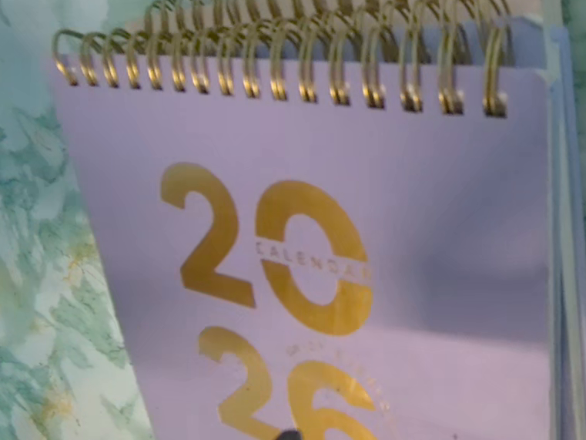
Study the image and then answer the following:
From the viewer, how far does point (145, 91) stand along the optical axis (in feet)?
0.525

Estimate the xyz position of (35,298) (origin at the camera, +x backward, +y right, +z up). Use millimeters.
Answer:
(-349, -126, -36)

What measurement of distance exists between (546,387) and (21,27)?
0.817 ft

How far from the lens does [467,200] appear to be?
10.1 centimetres

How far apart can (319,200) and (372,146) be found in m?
0.022

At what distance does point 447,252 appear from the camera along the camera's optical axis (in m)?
0.109

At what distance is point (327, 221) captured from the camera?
13.1cm

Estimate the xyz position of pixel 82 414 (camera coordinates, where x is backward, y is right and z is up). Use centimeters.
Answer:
(-36.5, -10.7, -10.0)

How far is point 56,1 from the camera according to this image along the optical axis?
23.8cm

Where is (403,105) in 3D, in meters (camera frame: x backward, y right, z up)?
(-0.105, 0.022, 0.022)

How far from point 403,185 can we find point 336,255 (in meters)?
0.029

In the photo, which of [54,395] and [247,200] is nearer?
[247,200]

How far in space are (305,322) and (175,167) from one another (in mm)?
54

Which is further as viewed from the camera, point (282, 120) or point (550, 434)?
point (282, 120)

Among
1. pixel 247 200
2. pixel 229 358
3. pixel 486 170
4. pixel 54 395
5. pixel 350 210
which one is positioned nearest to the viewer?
pixel 486 170

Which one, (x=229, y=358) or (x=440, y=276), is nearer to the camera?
(x=440, y=276)

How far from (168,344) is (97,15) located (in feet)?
0.377

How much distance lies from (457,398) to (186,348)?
0.100m

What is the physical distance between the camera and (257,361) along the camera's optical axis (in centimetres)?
17.2

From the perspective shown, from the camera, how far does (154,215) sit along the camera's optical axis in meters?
0.180

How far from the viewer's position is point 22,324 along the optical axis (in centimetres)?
37.3

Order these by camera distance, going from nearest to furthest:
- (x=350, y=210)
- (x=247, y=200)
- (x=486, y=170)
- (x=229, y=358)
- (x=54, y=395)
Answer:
(x=486, y=170) → (x=350, y=210) → (x=247, y=200) → (x=229, y=358) → (x=54, y=395)

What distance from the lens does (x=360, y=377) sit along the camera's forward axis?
14.3 cm
